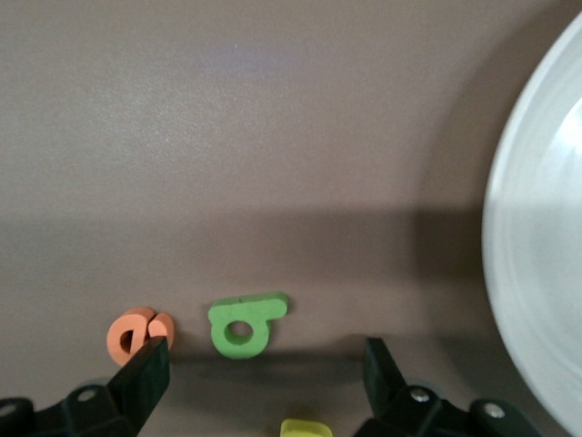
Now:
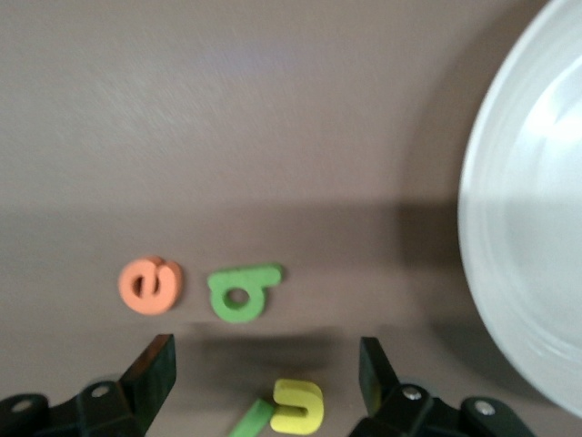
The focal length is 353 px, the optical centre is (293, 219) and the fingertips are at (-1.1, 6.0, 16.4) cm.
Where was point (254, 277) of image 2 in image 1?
[258, 309]
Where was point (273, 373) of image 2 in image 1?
[278, 413]
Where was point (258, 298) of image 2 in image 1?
[263, 332]
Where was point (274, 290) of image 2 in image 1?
[280, 323]
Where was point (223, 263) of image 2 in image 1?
[224, 294]
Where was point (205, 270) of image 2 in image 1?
[204, 302]
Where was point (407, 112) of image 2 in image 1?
[423, 127]
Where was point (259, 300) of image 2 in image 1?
[264, 335]
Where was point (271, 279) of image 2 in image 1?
[276, 312]
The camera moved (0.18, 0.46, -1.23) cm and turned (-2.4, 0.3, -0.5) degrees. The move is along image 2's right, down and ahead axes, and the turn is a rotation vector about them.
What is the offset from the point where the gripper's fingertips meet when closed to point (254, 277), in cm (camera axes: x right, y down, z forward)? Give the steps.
Match in image 1: (258, 309)
Lens distortion: small, but the shift is too small to rely on once the turn is undone
Estimated depth ≈ 15.5 cm
Right of the camera = (x - centre x) · depth / focal length = (254 - 293) · 15.5 / 353 = -1.7 cm
Down from the camera = (y - centre y) · depth / focal length = (277 - 219) · 15.5 / 353 = 2.5 cm
Offset = (right, down, depth) - fingertips = (-1.7, 2.5, 15.5) - (-1.1, 6.0, 16.4) = (-0.6, -3.5, -0.9) cm
Between the fingers? no
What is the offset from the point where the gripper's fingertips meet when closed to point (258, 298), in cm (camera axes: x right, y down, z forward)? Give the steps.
Match in image 1: (263, 332)
Lens distortion: small
Without the rotation = (263, 332) rotated by (2.4, -0.3, 0.5) degrees = (261, 316)
Shift in y = 316 - 298 = 18 px
Pixels from centre = 316 - 219 = 97 px
Depth = (focal length · move down - pixels from centre · move ahead) / shift = (353 · 0.46 - 97 · (-1.23)) / 18 = (162.38 - (-119.31)) / 18 = 281.69 / 18 = 15.6 cm
Right of the camera = (x - centre x) · depth / focal length = (258 - 293) · 15.6 / 353 = -1.5 cm
Down from the camera = (y - centre y) · depth / focal length = (298 - 219) · 15.6 / 353 = 3.5 cm
Offset = (right, down, depth) - fingertips = (-1.5, 3.5, 15.6) - (-1.1, 6.0, 16.4) = (-0.4, -2.5, -0.8) cm
Between the fingers? no
